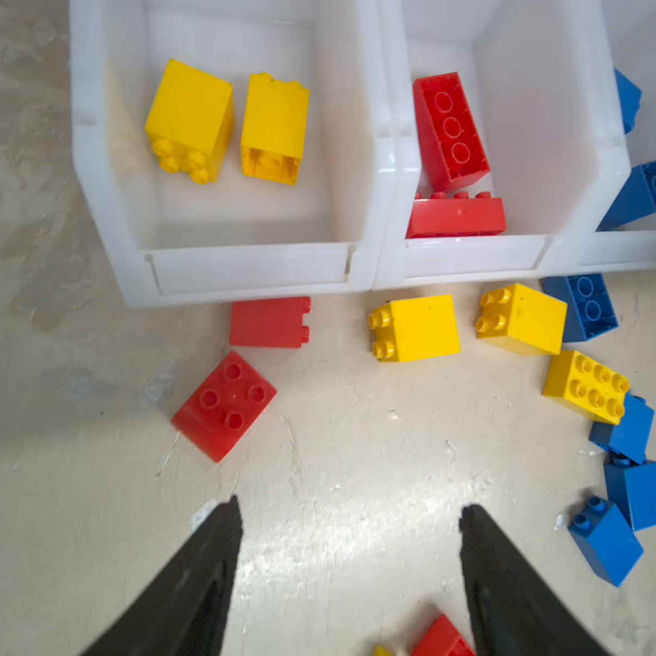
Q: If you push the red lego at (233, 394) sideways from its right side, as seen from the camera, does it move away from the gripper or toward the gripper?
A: Away from the gripper
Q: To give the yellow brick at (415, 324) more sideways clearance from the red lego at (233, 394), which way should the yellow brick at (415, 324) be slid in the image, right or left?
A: Right
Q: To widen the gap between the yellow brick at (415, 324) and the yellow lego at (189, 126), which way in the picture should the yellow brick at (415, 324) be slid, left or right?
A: Right
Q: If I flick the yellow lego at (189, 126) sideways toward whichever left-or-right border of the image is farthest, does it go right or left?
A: Right
